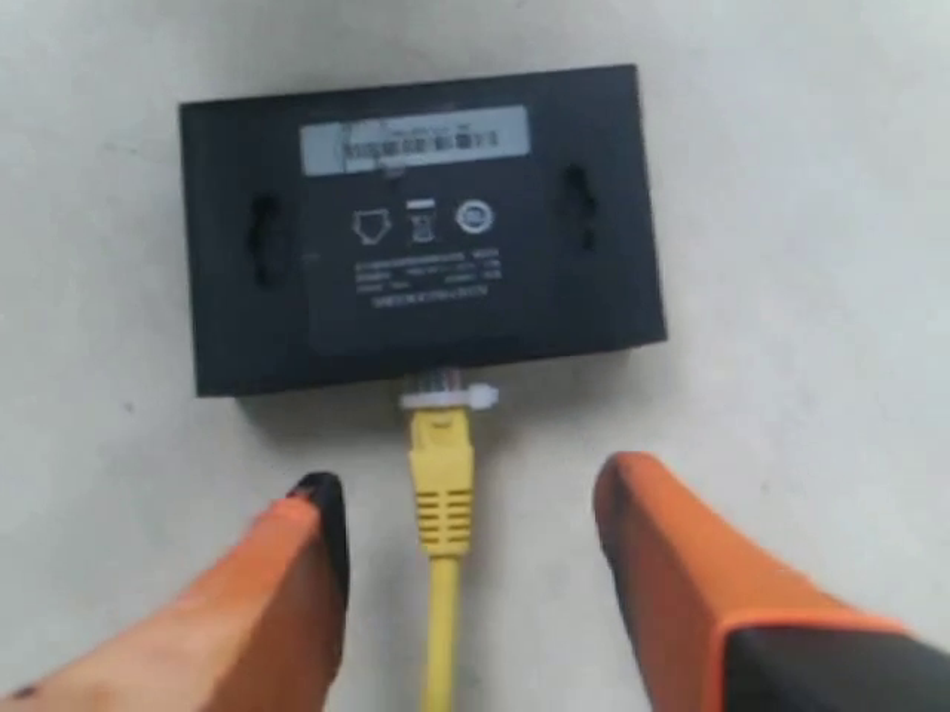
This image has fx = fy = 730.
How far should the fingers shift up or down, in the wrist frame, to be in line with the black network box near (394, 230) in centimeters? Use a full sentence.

For the arm to point straight at the black network box, its up/down shift in the gripper's own frame is 4.4 centimeters up.

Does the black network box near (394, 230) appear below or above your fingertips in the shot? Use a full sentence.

The black network box near (394, 230) appears above the fingertips in the shot.

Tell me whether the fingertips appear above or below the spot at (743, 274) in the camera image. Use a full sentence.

The fingertips appear below the spot at (743, 274) in the camera image.

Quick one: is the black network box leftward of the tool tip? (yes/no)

yes

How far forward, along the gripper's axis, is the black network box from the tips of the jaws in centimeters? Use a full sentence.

To be level with the black network box, the gripper must still advance 2.9 centimeters.

